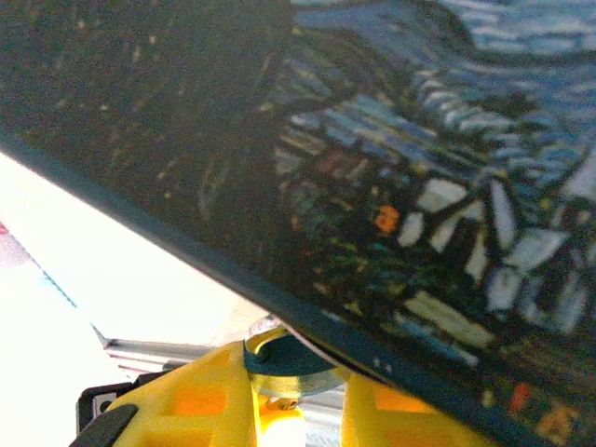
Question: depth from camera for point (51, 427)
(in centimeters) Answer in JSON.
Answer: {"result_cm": 60.9}

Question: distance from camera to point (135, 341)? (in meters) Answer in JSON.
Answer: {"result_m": 0.559}

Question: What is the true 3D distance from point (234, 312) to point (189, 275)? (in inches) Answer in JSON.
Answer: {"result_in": 2.2}

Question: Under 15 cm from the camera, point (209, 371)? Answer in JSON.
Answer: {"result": true}

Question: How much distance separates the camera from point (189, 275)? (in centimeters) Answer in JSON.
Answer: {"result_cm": 35.0}

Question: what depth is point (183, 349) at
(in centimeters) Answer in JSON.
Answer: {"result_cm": 47.6}

